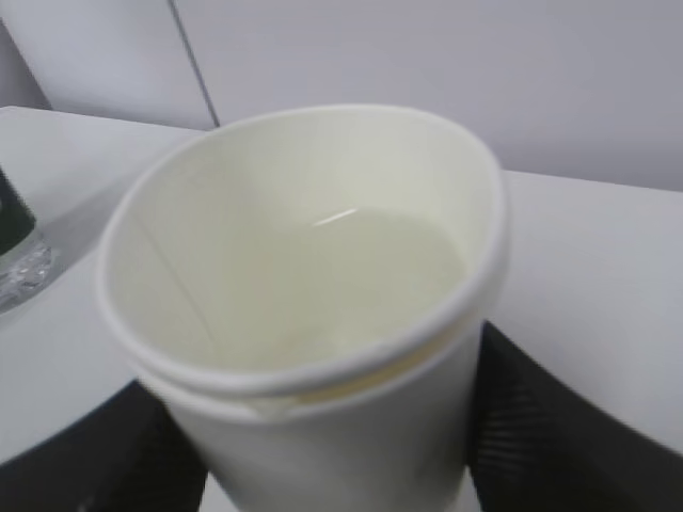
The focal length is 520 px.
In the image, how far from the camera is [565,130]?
27.4 cm

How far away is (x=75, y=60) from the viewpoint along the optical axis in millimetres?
545

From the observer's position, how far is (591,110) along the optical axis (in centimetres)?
25.9

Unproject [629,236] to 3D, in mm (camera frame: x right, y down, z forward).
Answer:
(124, 0, 229)

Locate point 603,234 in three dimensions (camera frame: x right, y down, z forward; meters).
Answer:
(0.115, -0.001, 0.234)

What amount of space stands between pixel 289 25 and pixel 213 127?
15.0 centimetres

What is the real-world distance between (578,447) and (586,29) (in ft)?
0.733

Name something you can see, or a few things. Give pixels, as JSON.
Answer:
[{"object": "cup", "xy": [311, 278]}]

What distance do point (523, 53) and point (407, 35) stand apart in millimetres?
67

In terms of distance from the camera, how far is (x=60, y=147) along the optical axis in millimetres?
513

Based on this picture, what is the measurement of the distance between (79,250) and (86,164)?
5.62 inches

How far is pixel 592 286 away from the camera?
8.38 inches

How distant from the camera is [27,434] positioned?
230 millimetres

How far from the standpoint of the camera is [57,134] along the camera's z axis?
54.8 centimetres

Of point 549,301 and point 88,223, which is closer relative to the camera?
point 549,301

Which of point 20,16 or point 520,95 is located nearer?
point 520,95

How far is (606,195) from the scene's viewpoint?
253 mm

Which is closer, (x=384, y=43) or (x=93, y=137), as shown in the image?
(x=384, y=43)
